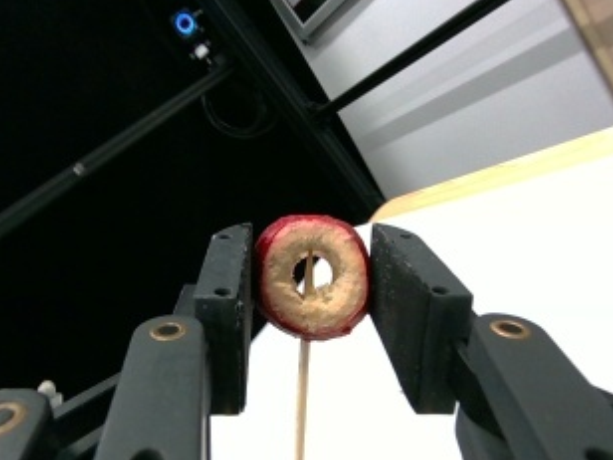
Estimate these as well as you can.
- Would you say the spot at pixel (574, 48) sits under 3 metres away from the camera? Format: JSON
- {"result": true}
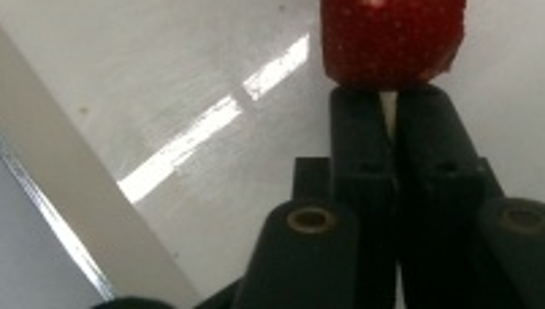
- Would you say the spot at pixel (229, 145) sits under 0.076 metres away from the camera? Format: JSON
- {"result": false}
